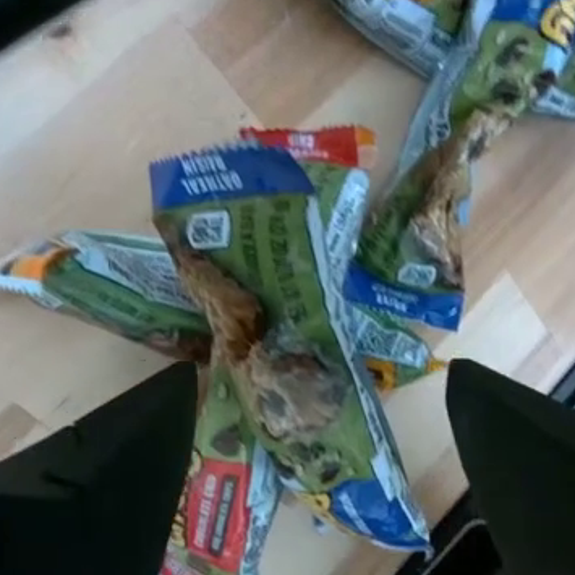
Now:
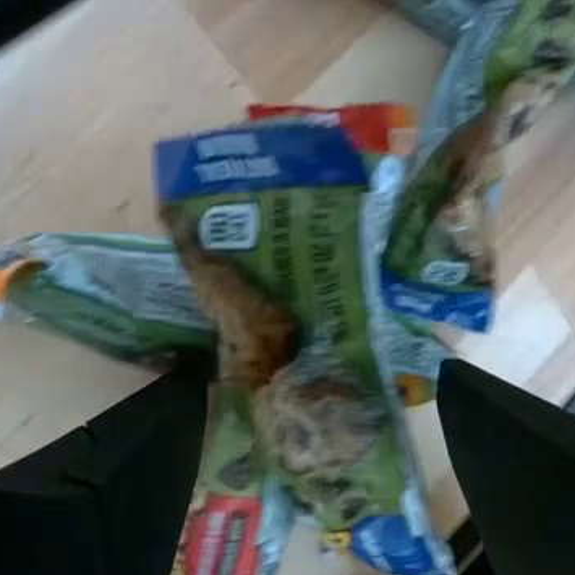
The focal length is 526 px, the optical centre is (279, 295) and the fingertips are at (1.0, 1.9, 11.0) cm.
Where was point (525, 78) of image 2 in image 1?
[484, 110]
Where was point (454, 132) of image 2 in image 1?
[426, 153]
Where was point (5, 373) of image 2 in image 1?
[45, 357]
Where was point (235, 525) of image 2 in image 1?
[227, 487]
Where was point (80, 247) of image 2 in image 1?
[102, 243]
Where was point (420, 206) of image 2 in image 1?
[395, 215]
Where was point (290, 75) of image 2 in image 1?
[290, 108]
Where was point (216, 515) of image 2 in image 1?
[210, 478]
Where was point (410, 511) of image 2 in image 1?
[383, 475]
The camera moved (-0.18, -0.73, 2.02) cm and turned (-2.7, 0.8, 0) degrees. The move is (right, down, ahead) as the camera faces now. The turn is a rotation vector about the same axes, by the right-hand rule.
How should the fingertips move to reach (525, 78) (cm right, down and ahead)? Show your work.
Same point in image 1: (484, 110)
Lens distortion: small
Corrected for the turn = (484, 110) rotated by (2.7, -0.8, 0) degrees = (479, 83)
Shift in x = 479 - 525 = -46 px
Pixels from centre = 479 - 279 = 200 px
Depth = (focal length · move right - pixels from centre · move ahead) / shift = (526 · (-0.18) - 200 · 2.02) / (-46) = (-94.68 - 404) / (-46) = -498.68 / (-46) = 10.8 cm
Right of the camera = (x - centre x) · depth / focal length = (525 - 279) · 10.8 / 526 = 5.1 cm
Down from the camera = (y - centre y) · depth / focal length = (78 - 295) · 10.8 / 526 = -4.5 cm
From the fingertips = (right, down, depth) - fingertips = (5.1, -4.5, 10.8) - (1.0, 1.9, 11.0) = (4.1, -6.4, -0.2) cm
Between the fingers? no
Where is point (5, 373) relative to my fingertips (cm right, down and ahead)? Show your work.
Same point in image 1: (45, 357)
Lens distortion: small
Corrected for the turn = (45, 357) rotated by (2.7, -0.8, 0) degrees = (37, 332)
Shift in y = 332 - 373 = -41 px
Pixels from centre = 332 - 295 = 37 px
Depth = (focal length · move down - pixels from centre · move ahead) / shift = (526 · (-0.73) - 37 · 2.02) / (-41) = (-383.98 - 74.74) / (-41) = -458.72 / (-41) = 11.2 cm
Right of the camera = (x - centre x) · depth / focal length = (5 - 279) · 11.2 / 526 = -5.8 cm
Down from the camera = (y - centre y) · depth / focal length = (373 - 295) · 11.2 / 526 = 1.7 cm
From the fingertips = (right, down, depth) - fingertips = (-5.8, 1.7, 11.2) - (1.0, 1.9, 11.0) = (-6.8, -0.2, 0.2) cm
Between the fingers? no
